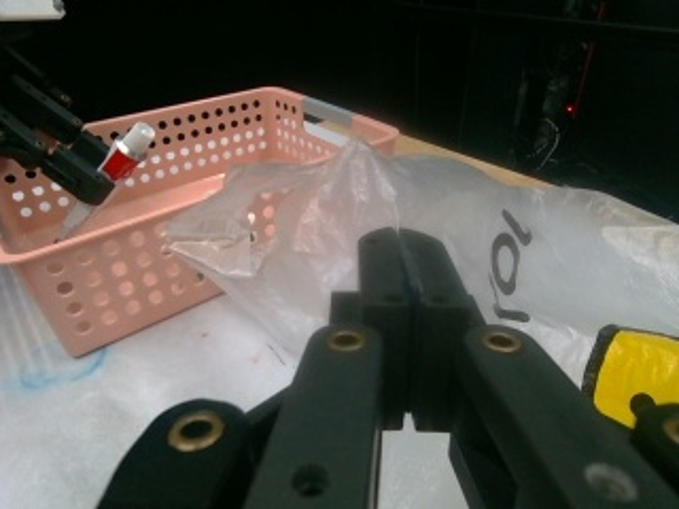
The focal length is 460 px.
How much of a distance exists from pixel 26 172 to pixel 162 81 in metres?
0.74

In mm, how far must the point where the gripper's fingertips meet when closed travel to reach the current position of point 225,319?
231

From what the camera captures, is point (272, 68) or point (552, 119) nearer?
point (272, 68)

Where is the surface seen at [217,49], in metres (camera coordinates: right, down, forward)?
(-0.294, -0.497, 1.128)

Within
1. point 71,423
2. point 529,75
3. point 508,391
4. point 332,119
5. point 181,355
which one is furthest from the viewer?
point 529,75

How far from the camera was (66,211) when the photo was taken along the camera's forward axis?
43.3cm

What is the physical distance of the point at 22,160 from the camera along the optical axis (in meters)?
0.29

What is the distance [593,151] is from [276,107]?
5.476 feet

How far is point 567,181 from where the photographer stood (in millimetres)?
1815

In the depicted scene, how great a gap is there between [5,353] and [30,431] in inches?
3.05

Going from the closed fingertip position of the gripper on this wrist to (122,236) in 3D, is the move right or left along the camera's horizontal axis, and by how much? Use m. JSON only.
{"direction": "left", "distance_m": 0.140}

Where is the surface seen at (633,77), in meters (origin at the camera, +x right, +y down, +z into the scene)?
(1.025, -0.618, 1.552)

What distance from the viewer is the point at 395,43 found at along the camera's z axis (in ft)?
4.69

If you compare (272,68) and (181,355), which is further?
(272,68)

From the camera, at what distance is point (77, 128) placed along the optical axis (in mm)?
327

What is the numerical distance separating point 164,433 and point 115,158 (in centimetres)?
29.6

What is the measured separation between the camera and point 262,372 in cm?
27.8

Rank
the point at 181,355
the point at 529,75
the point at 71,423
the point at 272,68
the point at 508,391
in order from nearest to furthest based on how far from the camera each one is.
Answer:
the point at 508,391, the point at 71,423, the point at 181,355, the point at 272,68, the point at 529,75

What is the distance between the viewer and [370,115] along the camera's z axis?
4.996 feet

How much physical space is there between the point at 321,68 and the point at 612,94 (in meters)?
1.09

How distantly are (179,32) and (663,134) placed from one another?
4.981 feet

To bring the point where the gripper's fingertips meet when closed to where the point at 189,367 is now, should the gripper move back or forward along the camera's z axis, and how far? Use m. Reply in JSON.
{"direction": "forward", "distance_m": 0.173}

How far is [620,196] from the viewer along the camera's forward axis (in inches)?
66.23

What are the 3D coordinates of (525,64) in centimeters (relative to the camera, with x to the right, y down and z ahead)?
(70.5, -72.1, 171.3)

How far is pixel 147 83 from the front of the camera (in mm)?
1033

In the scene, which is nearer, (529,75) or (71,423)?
(71,423)

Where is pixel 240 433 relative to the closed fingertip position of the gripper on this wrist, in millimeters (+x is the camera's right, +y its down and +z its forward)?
(-26, 16, -55)
